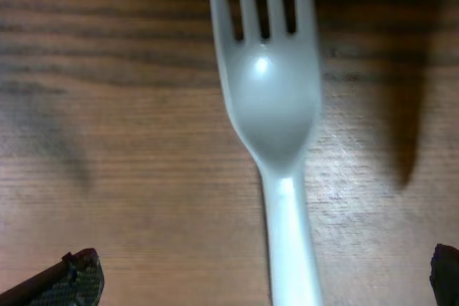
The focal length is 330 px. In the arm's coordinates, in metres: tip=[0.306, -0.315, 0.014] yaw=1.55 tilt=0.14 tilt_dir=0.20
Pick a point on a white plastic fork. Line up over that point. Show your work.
White plastic fork: pixel (268, 68)
Spot straight below the gripper: (255, 212)
Error right in the image ≈ 0.003 m
Error up in the image ≈ 0.053 m
Image right, in the arm's axes = (cos(yaw), sin(yaw)) = (cos(1.55), sin(1.55)) = (0.021, 1.000)
Image up, in the arm's axes = (-sin(yaw), cos(yaw)) = (-1.000, 0.021)
Move = error right · image right + error up · image up = 0.003 · (0.021, 1.000) + 0.053 · (-1.000, 0.021) = (-0.053, 0.004) m
Target = tip + move = (0.306, -0.315) + (-0.053, 0.004) = (0.253, -0.311) m
Length of the move = √((-0.053)² + 0.004²) = 0.053 m
Lined up before the move (within 0.02 m)? 0.053 ≥ 0.02, so no
